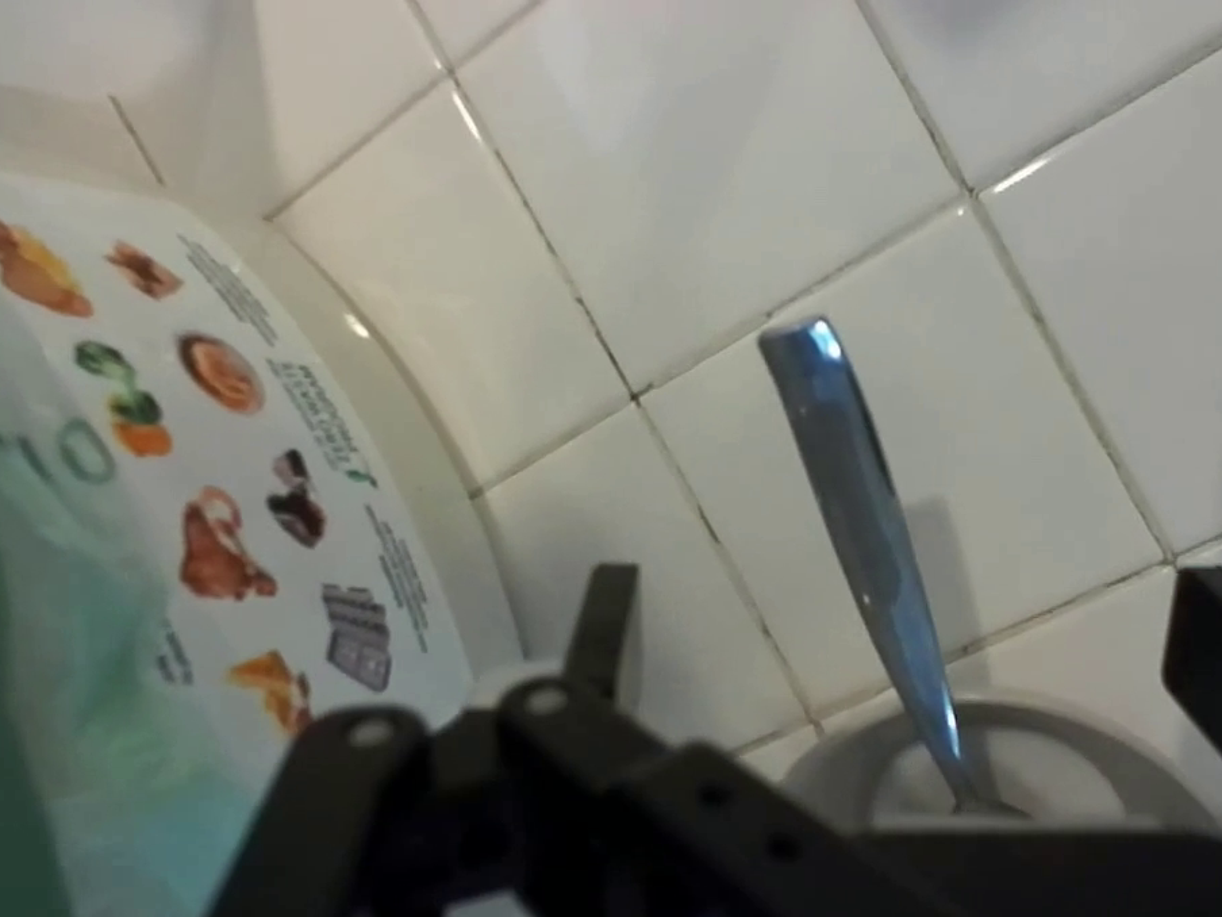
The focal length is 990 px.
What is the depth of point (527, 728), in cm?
11.0
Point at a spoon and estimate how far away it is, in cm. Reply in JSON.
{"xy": [849, 492], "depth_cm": 19.8}
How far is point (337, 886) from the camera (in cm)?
8.6
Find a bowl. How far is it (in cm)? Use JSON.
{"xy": [833, 764], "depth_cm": 30.1}
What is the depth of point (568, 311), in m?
0.30
